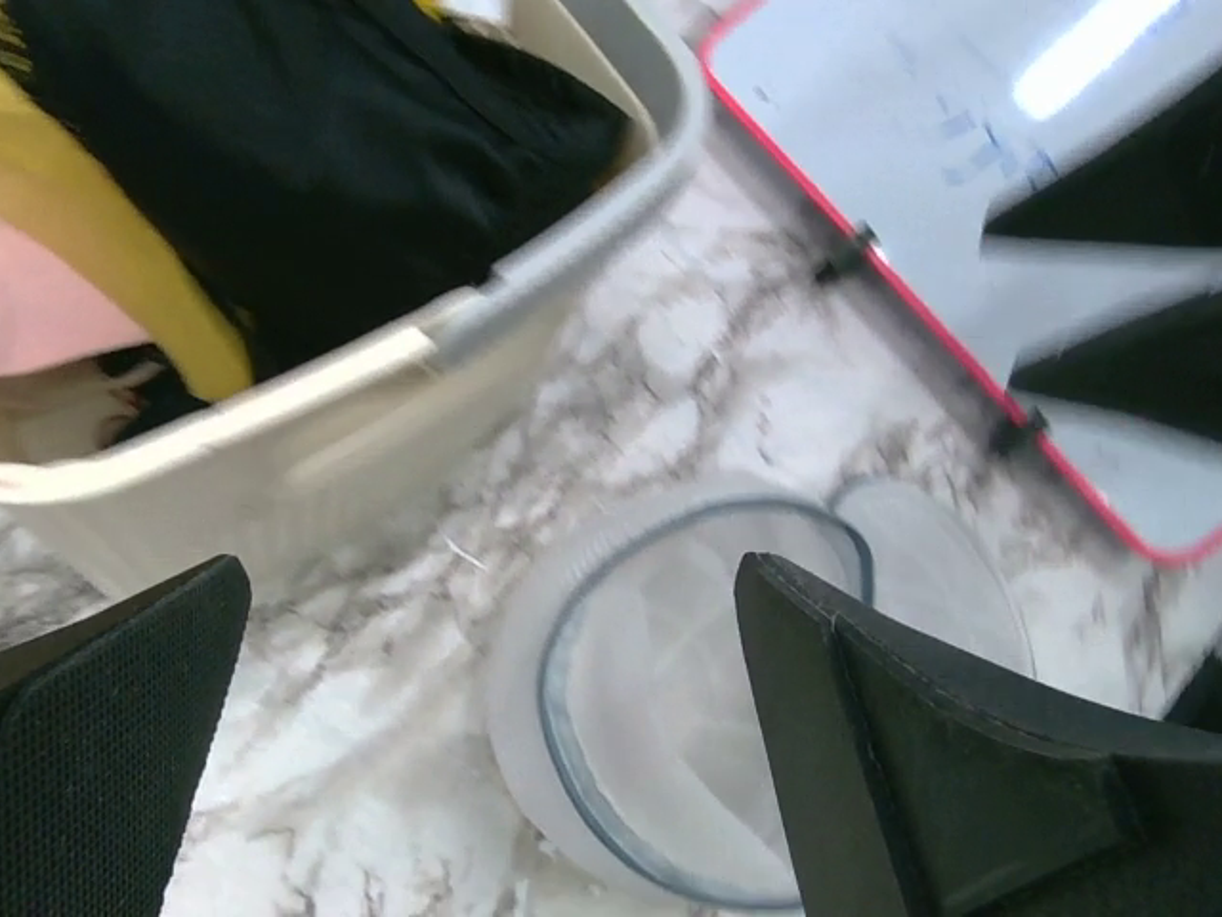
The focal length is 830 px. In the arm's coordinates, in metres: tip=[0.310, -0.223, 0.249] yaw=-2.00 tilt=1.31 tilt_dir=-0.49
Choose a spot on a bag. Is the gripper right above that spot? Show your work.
Bag: at (688, 709)
Going straight down, the gripper lands at: (391, 733)
Offset right in the picture ≈ 0.140 m
Offset up in the picture ≈ 0.014 m
Picture right, in the arm's axes = (cos(yaw), sin(yaw)) = (cos(-2.00), sin(-2.00)) = (-0.416, -0.909)
Picture up, in the arm's axes = (-sin(yaw), cos(yaw)) = (0.909, -0.416)
Move = offset right × picture right + offset up × picture up = 0.140 × (-0.416, -0.909) + 0.014 × (0.909, -0.416) = (-0.046, -0.133) m
Target = tip + move = (0.310, -0.223) + (-0.046, -0.133) = (0.264, -0.356) m
Length of the move = √((-0.046)² + (-0.133)²) = 0.141 m
Lined up (within 0.02 m)? 0.141 ≥ 0.02, so no
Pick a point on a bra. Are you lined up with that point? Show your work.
Bra: at (327, 155)
Going straight down, the gripper lands at: (391, 733)
Offset right in the picture ≈ -0.040 m
Offset up in the picture ≈ 0.121 m
Picture right, in the arm's axes = (cos(yaw), sin(yaw)) = (cos(-2.00), sin(-2.00)) = (-0.416, -0.909)
Picture up, in the arm's axes = (-sin(yaw), cos(yaw)) = (0.909, -0.416)
Move = offset right × picture right + offset up × picture up = -0.040 × (-0.416, -0.909) + 0.121 × (0.909, -0.416) = (0.127, -0.014) m
Target = tip + move = (0.310, -0.223) + (0.127, -0.014) = (0.437, -0.237) m
Length of the move = √(0.127² + (-0.014)²) = 0.128 m
Lined up (within 0.02 m)? 0.128 ≥ 0.02, so no
